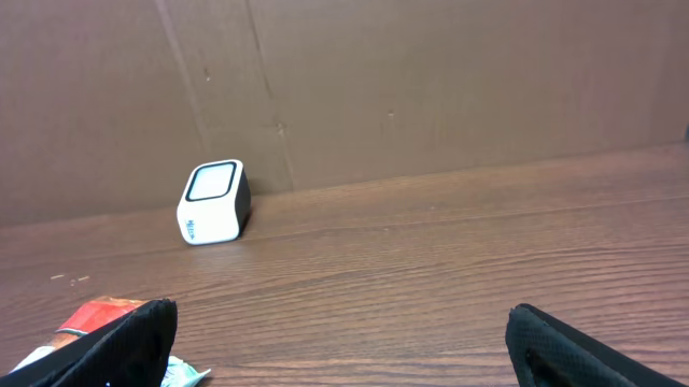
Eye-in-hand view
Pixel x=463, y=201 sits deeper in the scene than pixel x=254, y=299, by 12.2 centimetres.
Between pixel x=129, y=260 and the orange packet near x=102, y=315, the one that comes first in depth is the orange packet near x=102, y=315.
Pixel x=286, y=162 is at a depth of 64.2 centimetres.
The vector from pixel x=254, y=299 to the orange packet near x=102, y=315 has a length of 15.4 centimetres.
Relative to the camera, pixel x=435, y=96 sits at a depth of 57.2 centimetres.
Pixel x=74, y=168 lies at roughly 68.1 centimetres from the camera.
